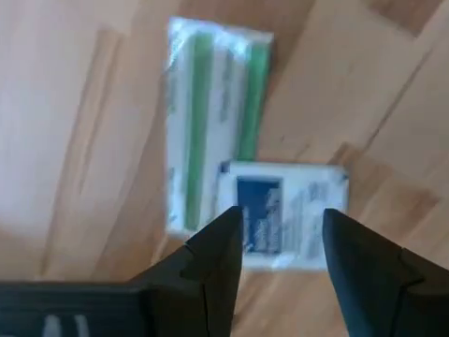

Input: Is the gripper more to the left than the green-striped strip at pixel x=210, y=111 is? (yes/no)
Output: no
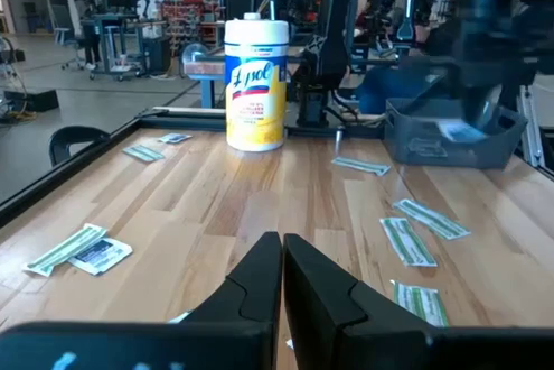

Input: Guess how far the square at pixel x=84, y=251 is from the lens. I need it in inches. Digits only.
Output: 15.0
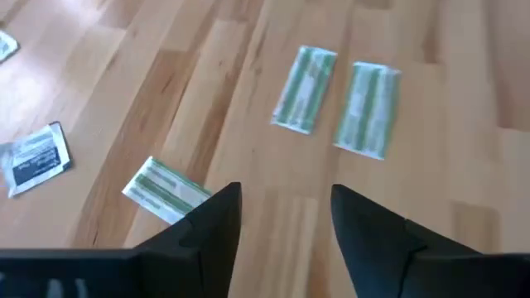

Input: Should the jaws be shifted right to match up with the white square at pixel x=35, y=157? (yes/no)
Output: no
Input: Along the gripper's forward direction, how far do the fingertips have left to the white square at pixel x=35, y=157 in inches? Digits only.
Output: 4.4
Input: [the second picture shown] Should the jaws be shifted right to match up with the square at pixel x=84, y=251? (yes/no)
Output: no
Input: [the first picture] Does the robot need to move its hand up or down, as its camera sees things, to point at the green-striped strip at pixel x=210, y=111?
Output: up
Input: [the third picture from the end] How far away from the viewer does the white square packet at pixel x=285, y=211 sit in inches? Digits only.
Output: 5.0
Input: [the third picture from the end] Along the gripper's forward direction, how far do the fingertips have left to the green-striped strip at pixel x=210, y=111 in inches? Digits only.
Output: 0.8
